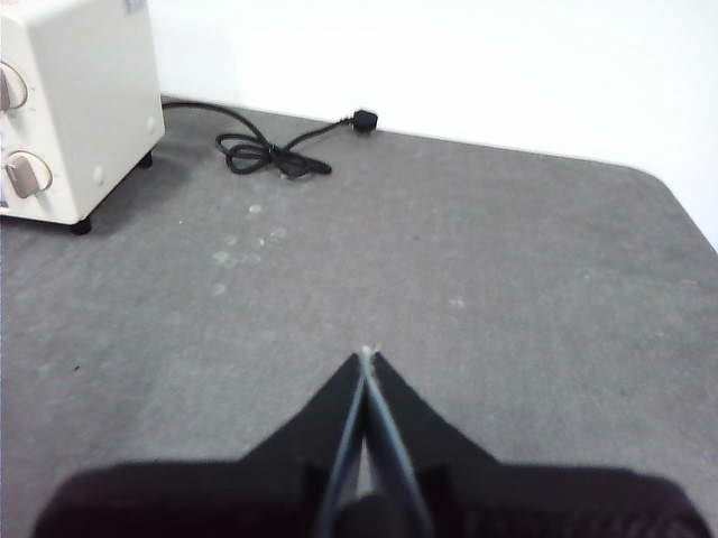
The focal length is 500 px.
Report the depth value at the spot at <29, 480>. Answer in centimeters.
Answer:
30.6 cm
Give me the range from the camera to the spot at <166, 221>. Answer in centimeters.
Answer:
53.3 cm
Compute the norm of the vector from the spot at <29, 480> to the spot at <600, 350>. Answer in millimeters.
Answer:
447 mm
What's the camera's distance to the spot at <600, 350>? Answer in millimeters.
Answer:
461 mm
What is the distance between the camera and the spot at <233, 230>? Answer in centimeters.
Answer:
53.6 cm
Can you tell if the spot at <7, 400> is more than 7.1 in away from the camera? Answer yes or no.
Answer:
Yes
